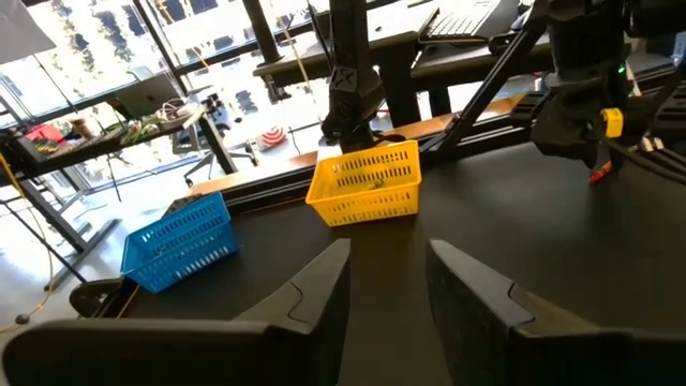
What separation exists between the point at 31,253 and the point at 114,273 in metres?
1.239

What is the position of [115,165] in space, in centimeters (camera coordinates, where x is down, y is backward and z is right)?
(-29.8, -334.8, -224.8)

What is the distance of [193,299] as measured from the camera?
0.451m

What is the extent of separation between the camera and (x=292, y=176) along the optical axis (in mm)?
628

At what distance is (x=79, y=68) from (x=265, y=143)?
1631mm

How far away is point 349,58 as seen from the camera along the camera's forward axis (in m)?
0.485

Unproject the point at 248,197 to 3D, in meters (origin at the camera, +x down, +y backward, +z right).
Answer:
(0.003, -0.614, -0.173)

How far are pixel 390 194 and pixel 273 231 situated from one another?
0.643 feet

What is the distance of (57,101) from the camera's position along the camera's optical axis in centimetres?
289.8

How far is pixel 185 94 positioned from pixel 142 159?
146.7cm

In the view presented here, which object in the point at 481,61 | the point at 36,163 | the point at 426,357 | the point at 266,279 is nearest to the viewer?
the point at 426,357

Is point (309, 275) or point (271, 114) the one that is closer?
point (309, 275)

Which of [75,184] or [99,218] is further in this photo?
[75,184]

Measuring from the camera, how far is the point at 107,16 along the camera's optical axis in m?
2.666

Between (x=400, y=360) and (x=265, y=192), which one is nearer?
(x=400, y=360)

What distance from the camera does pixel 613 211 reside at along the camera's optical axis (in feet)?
1.214

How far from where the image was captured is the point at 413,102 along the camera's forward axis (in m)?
0.823

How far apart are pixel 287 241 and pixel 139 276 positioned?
199 millimetres

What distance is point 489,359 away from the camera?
63mm

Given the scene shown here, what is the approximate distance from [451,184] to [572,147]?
17.0 cm

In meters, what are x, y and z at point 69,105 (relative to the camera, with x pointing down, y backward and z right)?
(-0.771, -2.919, -2.357)

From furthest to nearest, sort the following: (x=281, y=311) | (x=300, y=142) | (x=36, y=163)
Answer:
(x=300, y=142)
(x=36, y=163)
(x=281, y=311)

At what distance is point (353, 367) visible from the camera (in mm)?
312
